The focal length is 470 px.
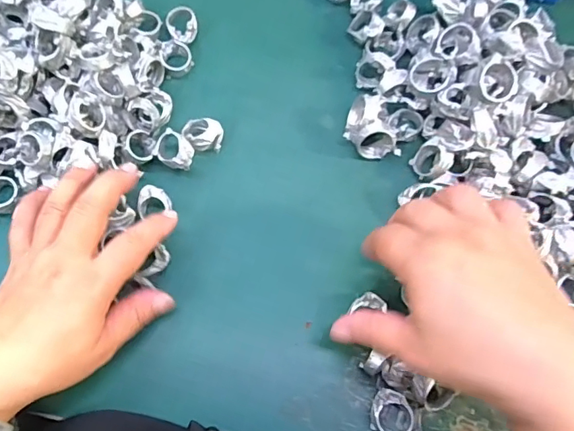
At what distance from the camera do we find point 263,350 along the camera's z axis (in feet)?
0.991

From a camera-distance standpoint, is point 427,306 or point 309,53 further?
point 309,53

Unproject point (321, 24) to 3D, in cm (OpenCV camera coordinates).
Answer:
(2.5, -14.9, 40.1)

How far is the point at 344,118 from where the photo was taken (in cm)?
37.1

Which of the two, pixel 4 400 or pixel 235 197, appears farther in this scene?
pixel 235 197

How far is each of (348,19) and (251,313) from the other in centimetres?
24.7

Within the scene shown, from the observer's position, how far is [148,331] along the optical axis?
11.60 inches

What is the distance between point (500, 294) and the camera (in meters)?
0.214

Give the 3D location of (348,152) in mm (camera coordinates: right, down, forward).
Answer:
(43, -45, 362)

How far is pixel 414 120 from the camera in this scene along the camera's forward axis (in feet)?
1.210

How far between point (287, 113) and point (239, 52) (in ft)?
0.217

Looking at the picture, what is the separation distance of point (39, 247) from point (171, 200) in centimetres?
10.1

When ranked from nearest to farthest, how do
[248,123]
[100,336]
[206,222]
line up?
[100,336], [206,222], [248,123]

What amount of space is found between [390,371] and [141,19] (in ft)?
1.052

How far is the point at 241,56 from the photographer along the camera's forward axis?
38.9cm

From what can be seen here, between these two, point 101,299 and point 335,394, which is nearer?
point 101,299

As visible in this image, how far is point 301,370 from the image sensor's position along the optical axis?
11.87 inches

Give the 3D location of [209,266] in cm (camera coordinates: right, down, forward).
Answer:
(-5.4, 3.6, 31.7)

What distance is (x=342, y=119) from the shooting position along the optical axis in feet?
1.217

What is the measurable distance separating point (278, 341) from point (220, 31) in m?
0.252

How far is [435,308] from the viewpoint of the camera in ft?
0.735

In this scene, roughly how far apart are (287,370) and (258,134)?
0.579 ft

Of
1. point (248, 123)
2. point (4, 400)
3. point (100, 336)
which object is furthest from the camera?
point (248, 123)
